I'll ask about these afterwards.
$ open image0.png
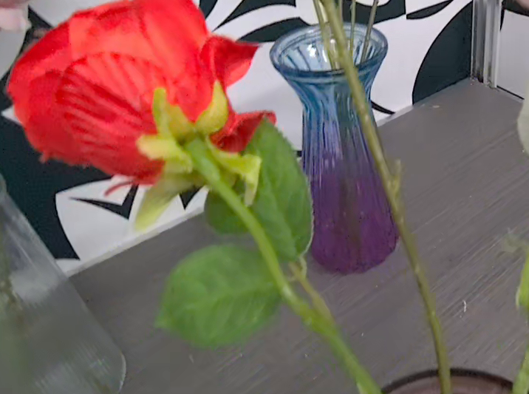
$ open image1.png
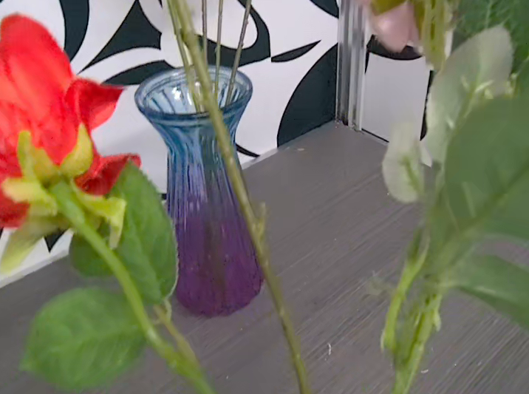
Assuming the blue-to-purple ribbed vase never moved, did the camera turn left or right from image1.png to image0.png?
Left.

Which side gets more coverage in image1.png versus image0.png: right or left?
Right.

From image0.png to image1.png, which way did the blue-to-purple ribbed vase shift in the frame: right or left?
Left.

